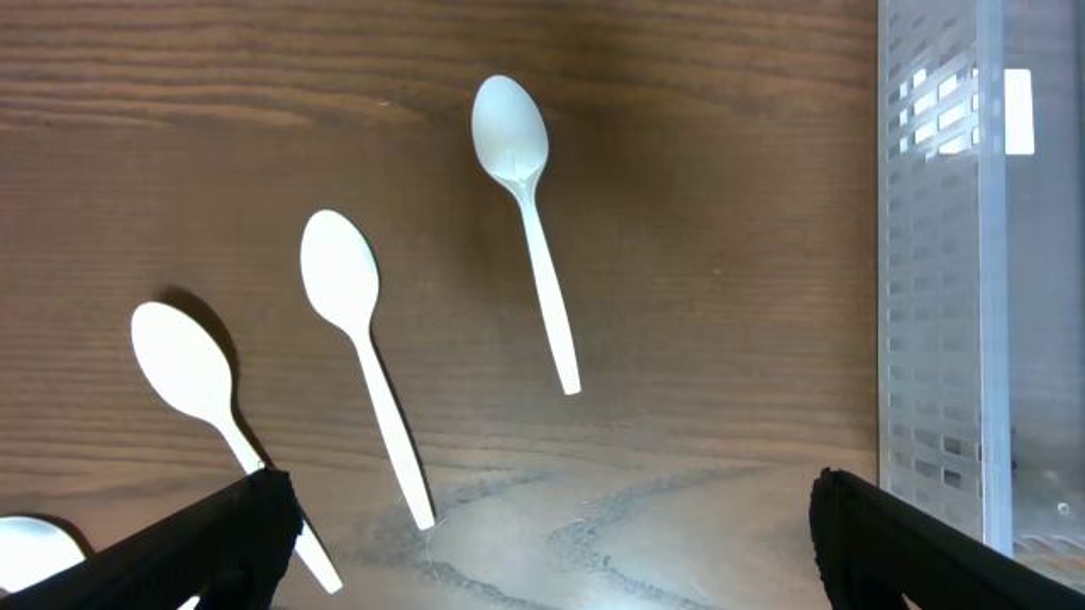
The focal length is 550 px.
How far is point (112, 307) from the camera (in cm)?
28.2
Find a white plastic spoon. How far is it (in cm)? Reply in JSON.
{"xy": [178, 354], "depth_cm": 27.1}
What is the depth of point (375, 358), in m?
0.279
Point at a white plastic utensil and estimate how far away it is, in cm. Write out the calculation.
Position in the image: (506, 119)
Edge pixels: (495, 77), (573, 391)
Size in pixels = sqrt((573 - 495)^2 + (391 - 77)^2) = 324 px
Real size: about 16.7 cm
Depth = focal length * real size / size in pixels = 550 * 16.7 / 324 = 28.3 cm
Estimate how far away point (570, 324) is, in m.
0.279
